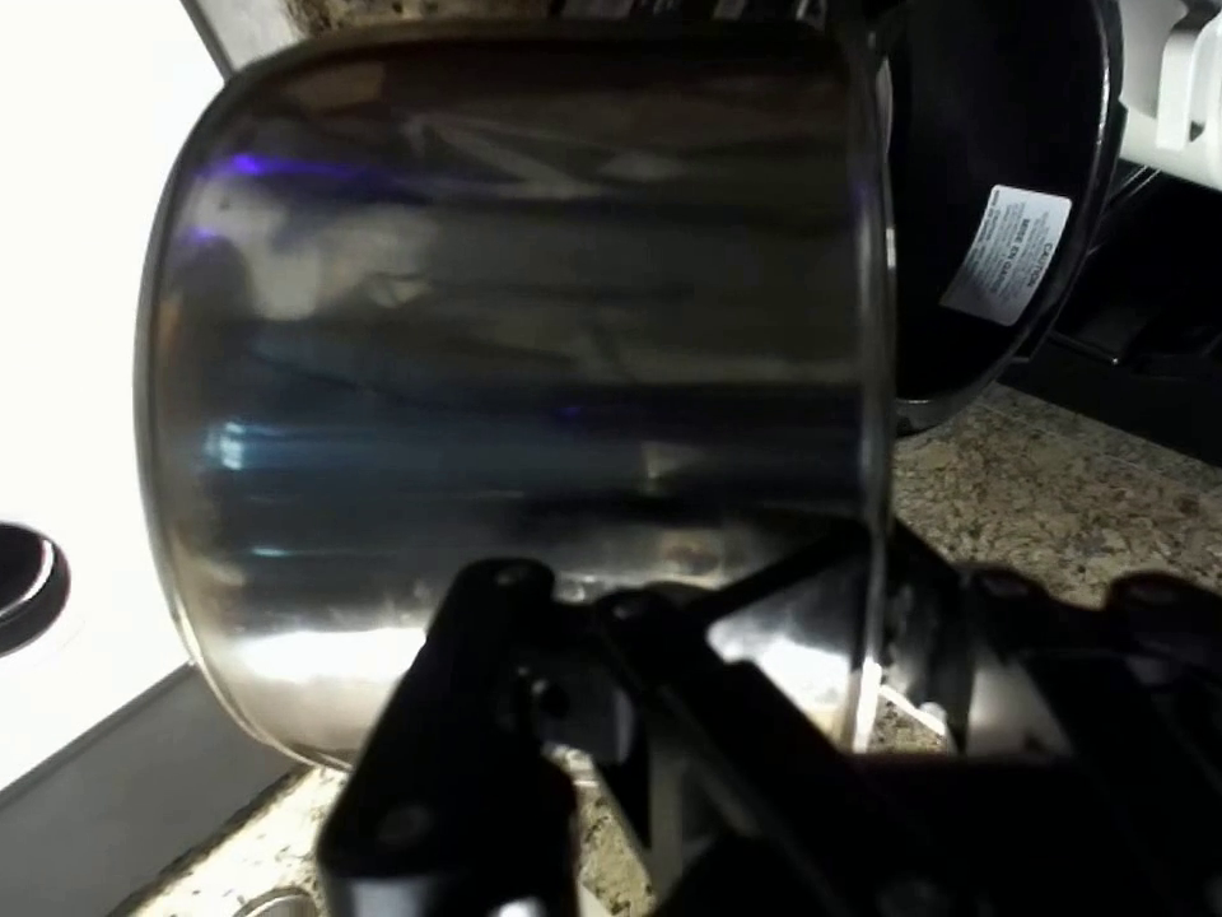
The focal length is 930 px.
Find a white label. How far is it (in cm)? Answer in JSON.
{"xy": [1008, 256], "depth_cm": 48.7}
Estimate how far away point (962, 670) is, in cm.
12.1
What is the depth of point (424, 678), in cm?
10.1
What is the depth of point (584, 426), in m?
0.14
